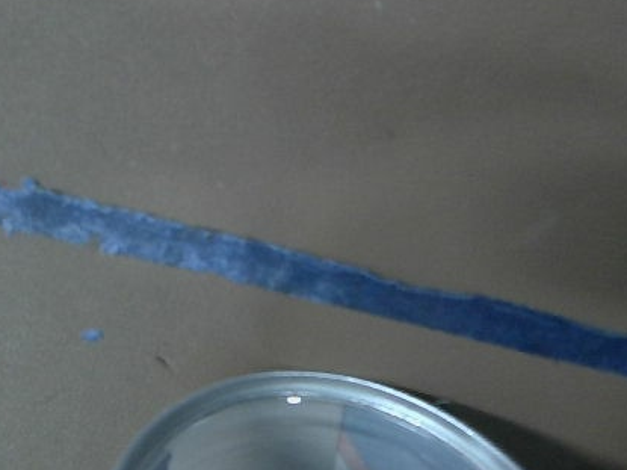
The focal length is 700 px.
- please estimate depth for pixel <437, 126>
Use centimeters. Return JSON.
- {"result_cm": 12.0}
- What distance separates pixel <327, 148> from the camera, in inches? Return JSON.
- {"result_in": 4.9}
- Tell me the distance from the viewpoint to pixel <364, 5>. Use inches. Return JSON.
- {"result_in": 4.4}
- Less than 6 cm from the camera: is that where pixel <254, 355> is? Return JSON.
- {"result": false}
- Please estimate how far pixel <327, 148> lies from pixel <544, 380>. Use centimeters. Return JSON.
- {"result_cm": 6.2}
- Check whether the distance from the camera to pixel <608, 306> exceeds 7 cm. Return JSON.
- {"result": true}
